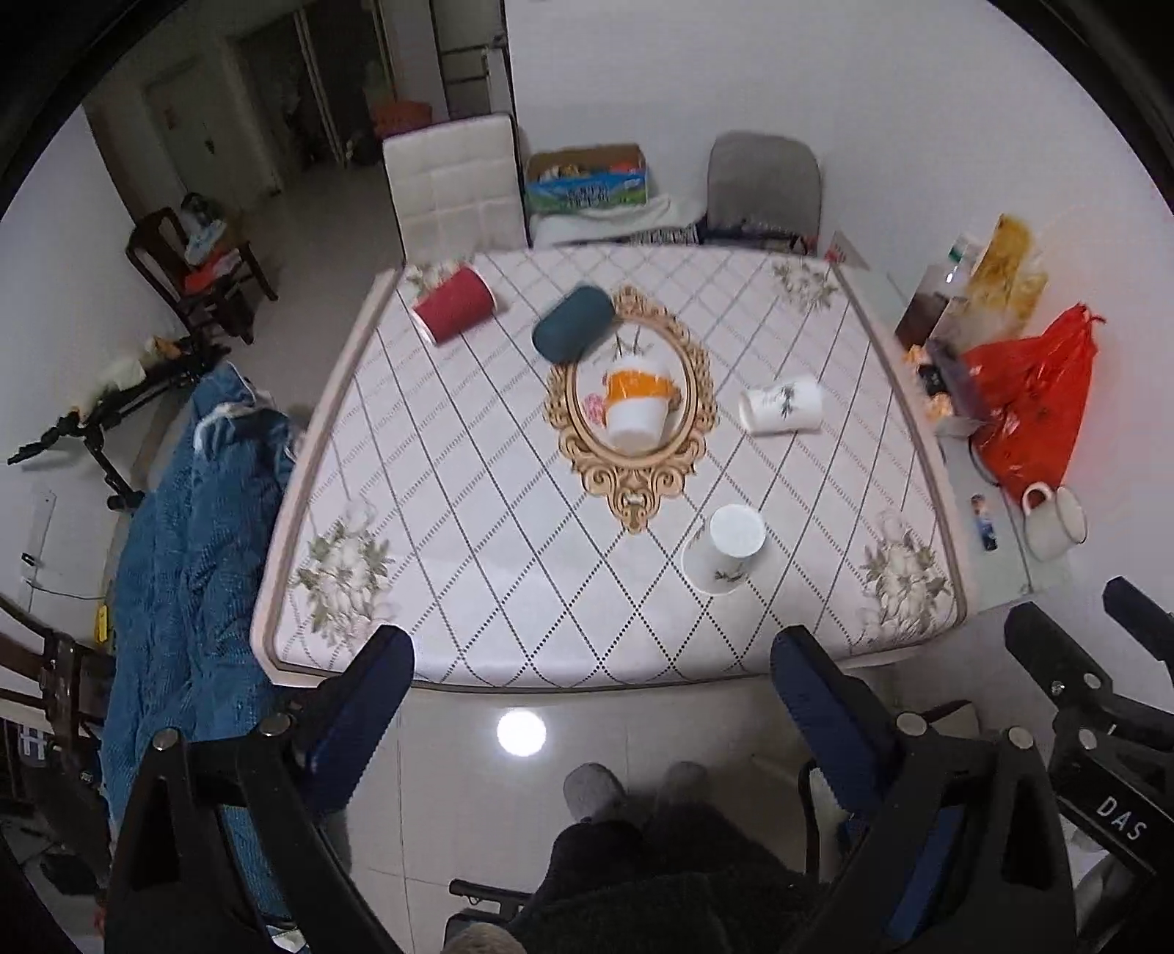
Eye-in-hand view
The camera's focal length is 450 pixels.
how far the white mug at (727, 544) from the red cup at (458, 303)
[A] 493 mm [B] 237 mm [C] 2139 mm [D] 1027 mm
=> A
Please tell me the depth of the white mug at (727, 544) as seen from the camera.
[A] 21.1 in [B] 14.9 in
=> B
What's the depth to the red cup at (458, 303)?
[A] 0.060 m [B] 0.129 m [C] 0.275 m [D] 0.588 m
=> D
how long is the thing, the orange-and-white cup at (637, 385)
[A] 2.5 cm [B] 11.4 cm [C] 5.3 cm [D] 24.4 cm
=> B
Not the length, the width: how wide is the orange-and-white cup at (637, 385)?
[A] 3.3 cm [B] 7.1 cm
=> B
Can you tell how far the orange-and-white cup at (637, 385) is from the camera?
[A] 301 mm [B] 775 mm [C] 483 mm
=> C
